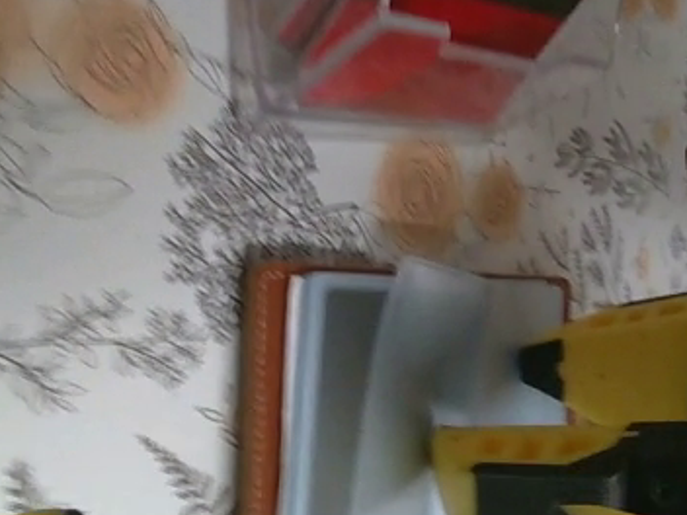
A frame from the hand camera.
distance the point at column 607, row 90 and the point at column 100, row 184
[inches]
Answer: around 9.4 in
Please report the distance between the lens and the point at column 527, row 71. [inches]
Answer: around 9.0 in
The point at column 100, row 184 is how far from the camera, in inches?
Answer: around 6.2 in
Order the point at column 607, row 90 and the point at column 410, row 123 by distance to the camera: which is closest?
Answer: the point at column 410, row 123
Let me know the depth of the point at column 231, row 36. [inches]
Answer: around 7.2 in
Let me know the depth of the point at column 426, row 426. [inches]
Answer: around 8.8 in
